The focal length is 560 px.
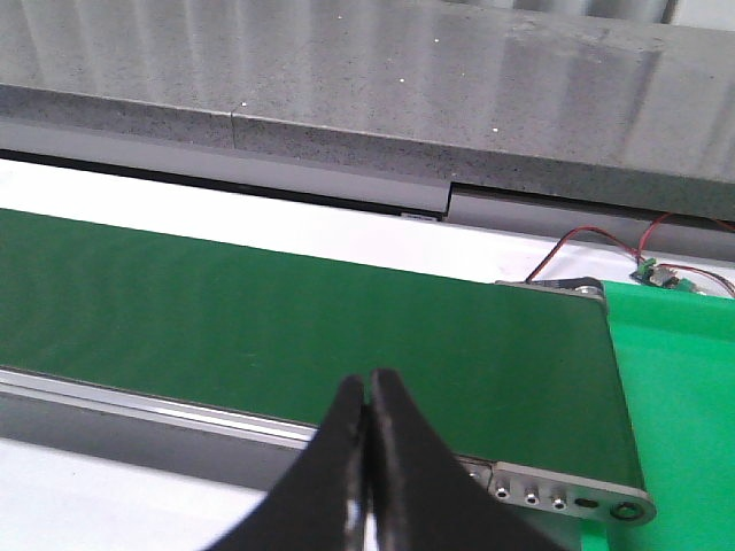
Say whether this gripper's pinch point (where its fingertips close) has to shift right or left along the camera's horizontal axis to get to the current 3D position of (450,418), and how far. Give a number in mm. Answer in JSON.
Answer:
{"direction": "right", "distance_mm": 46}

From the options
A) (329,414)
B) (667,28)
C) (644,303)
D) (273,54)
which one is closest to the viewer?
(329,414)

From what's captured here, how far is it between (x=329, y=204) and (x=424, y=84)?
19.0 cm

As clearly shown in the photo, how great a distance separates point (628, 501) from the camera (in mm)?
286

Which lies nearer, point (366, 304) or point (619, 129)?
point (366, 304)

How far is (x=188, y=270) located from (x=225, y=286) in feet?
0.11

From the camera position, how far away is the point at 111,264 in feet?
1.35

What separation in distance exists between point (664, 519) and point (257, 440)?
24.8 centimetres

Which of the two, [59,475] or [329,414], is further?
[59,475]

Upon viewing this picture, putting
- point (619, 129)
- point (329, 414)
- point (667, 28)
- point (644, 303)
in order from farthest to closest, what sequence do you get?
point (667, 28) > point (619, 129) > point (644, 303) > point (329, 414)

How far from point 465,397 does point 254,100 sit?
40.7 centimetres

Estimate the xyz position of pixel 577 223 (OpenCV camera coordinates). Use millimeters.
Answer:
(218, -40, 581)

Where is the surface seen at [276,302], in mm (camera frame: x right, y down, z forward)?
(-60, 28, 389)

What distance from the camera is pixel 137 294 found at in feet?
1.27

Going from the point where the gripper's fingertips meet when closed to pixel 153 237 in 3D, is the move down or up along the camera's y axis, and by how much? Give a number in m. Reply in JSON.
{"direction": "up", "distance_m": 0.051}

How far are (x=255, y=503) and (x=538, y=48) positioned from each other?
729 millimetres

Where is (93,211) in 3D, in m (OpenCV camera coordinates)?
(-0.278, -0.052, 0.587)

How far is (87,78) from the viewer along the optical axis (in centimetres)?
61.9

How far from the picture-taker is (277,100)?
60.3 cm

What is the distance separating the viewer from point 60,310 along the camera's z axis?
371 mm

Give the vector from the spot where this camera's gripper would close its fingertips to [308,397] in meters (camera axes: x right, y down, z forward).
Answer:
(-0.035, 0.046, 0.208)

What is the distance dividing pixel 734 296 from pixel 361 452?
0.55 metres

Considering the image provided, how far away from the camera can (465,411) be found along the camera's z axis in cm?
32.3

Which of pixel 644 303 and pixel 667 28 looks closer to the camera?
pixel 644 303

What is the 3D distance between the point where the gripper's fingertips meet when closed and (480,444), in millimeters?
209

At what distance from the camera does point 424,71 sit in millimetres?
709

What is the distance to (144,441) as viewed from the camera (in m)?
0.35
